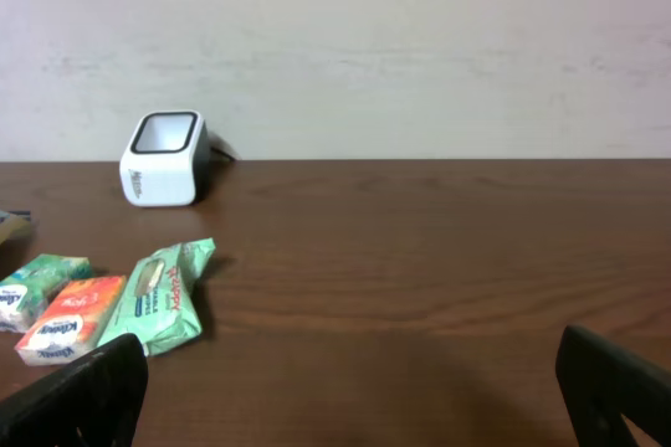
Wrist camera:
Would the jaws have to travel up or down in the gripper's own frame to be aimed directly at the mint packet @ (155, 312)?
Move down.
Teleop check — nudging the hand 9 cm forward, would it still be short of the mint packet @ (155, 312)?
Yes.
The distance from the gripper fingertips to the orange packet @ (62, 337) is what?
27.6 cm from the fingertips.
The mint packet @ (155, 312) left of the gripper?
Yes.
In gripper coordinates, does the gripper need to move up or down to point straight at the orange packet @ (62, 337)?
You'd move down.
